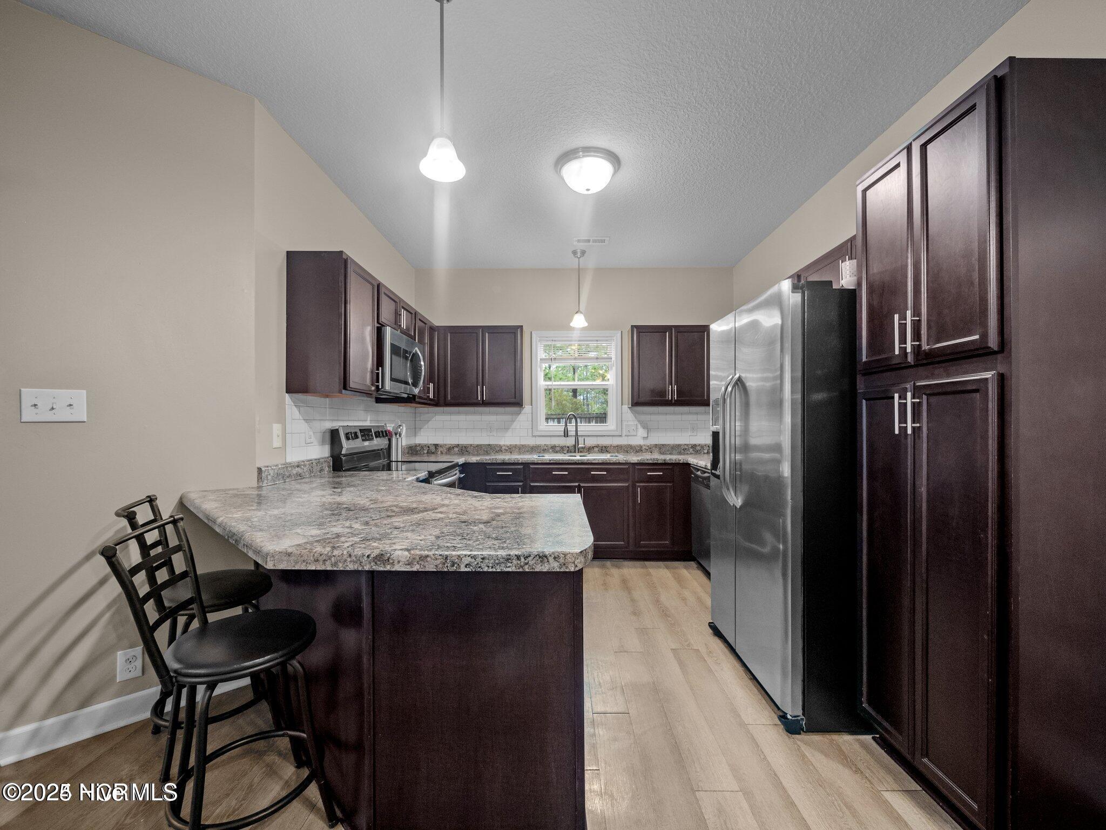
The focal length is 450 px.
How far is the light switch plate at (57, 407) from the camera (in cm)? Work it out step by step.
Edges: (20, 405), (86, 405)
True size ~ 24.9 cm
Size in pixels = 86 - 20 = 66 px
Depth = focal length * true size / size in pixels = 450 * 24.9 / 66 = 169.8 cm
